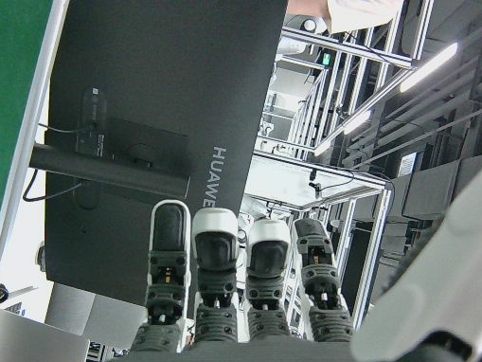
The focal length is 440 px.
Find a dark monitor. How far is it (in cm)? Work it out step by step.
Location: (159, 82)
Endpoints: (49, 114), (249, 161)
Span in pixels = sqrt((249 - 49)^2 + (161 - 114)^2) = 205 px
Physical span ≈ 31.2 cm
Depth = focal length * physical span / span in pixels = 440 * 31.2 / 205 = 67.0 cm
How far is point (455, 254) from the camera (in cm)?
8.1
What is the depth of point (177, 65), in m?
0.62
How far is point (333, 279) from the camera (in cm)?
20.6
